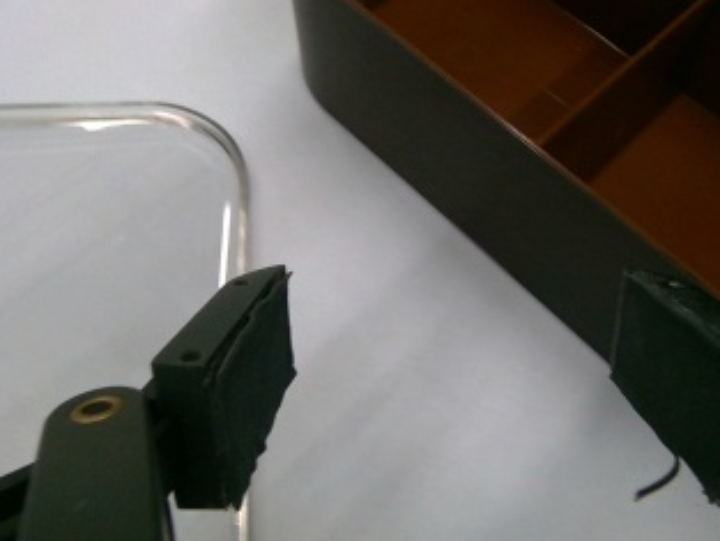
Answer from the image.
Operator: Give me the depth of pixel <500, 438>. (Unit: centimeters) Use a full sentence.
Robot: Along the camera's viewing axis, pixel <500, 438> is 15.8 cm out.
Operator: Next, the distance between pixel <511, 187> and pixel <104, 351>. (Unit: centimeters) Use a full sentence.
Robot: Measured in 3D, the distance from pixel <511, 187> to pixel <104, 351> is 14.1 cm.
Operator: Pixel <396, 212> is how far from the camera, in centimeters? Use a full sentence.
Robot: Pixel <396, 212> is at a depth of 19.1 cm.
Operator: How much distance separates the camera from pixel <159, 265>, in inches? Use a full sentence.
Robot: Pixel <159, 265> appears at a camera distance of 7.3 in.
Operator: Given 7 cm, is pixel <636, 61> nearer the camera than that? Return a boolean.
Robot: False
